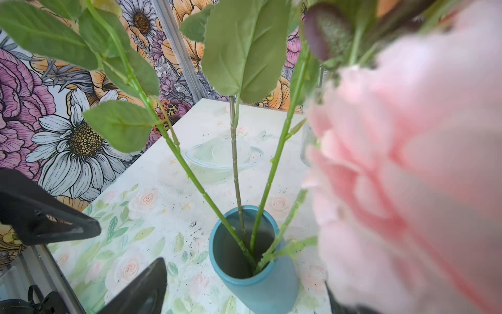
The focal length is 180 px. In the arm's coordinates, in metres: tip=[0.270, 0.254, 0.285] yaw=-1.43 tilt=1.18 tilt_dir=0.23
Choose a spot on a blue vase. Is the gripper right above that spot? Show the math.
Blue vase: at (267, 291)
Where the gripper would land: (271, 293)
Offset right in the image ≈ -0.004 m
Offset up in the image ≈ 0.002 m
Image right, in the arm's axes = (cos(yaw), sin(yaw)) = (cos(-1.43), sin(-1.43)) = (0.140, -0.990)
Image up, in the arm's axes = (-sin(yaw), cos(yaw)) = (0.990, 0.140)
Move = offset right * image right + offset up * image up = -0.004 * (0.140, -0.990) + 0.002 * (0.990, 0.140) = (0.001, 0.004) m
New position = tip + move = (0.270, 0.254) + (0.001, 0.004) = (0.271, 0.258) m
Distance to move = sqrt(0.001^2 + 0.004^2) = 0.004 m
Lined up (within 0.02 m)? 0.004 < 0.02, so yes
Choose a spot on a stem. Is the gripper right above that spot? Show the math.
Stem: at (253, 240)
Where the gripper would land: (271, 293)
Offset right in the image ≈ -0.015 m
Offset up in the image ≈ 0.047 m
Image right, in the arm's axes = (cos(yaw), sin(yaw)) = (cos(-1.43), sin(-1.43)) = (0.140, -0.990)
Image up, in the arm's axes = (-sin(yaw), cos(yaw)) = (0.990, 0.140)
Move = offset right * image right + offset up * image up = -0.015 * (0.140, -0.990) + 0.047 * (0.990, 0.140) = (0.044, 0.021) m
New position = tip + move = (0.270, 0.254) + (0.044, 0.021) = (0.314, 0.275) m
Distance to move = sqrt(0.044^2 + 0.021^2) = 0.049 m
Lined up (within 0.02 m)? 0.049 >= 0.02, so no
